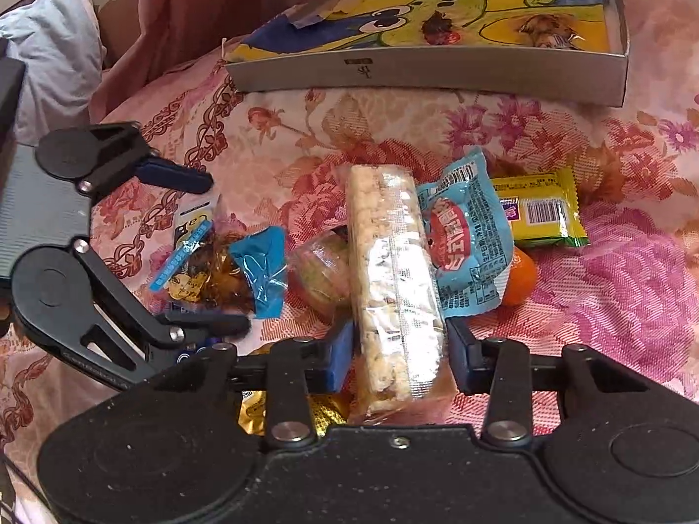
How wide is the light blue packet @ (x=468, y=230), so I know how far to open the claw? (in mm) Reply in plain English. It's about 40 mm across.
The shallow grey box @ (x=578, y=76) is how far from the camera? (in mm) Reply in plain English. Around 186 mm.
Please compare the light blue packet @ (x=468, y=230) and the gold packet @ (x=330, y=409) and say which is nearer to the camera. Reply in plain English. The nearer one is the gold packet.
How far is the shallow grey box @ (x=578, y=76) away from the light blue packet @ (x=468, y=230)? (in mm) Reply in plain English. Straight line: 117 mm.
